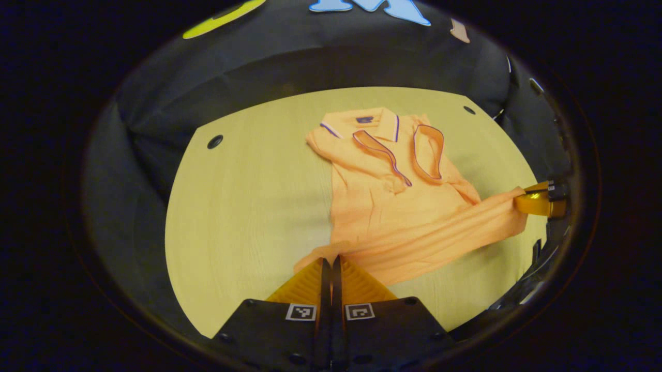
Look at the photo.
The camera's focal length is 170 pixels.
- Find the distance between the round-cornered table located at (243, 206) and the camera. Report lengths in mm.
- It's 252 mm away.
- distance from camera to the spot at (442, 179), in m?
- Approximately 0.237 m.
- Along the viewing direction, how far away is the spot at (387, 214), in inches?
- It's 8.6 in away.
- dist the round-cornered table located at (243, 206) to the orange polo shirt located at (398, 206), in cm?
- About 24.9 cm, straight-line.
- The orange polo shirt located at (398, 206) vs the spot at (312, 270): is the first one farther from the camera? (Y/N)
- Y
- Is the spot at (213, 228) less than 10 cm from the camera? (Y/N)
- N
